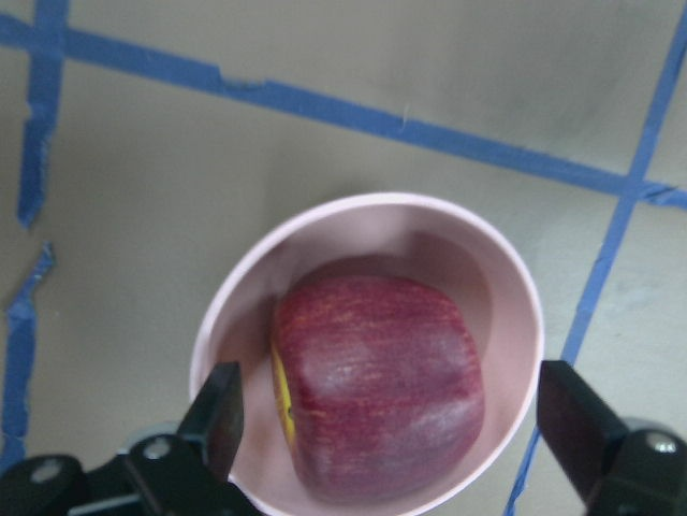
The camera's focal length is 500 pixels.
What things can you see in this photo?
A red apple-like object in a pink bowl, blue tape on a grayish surface, and two black gripper fingers.
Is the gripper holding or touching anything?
The gripper's fingers are open on either side of the bowl, and it does not appear to be holding anything.
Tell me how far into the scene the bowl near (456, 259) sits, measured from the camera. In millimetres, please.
188 millimeters.
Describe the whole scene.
A pale pink bowl with a dark red, apple-like object inside sits on a grayish surface. Strips of blue tape cross the surface, and some on the left are torn. Black gripper fingers reach in from the lower left and lower right.
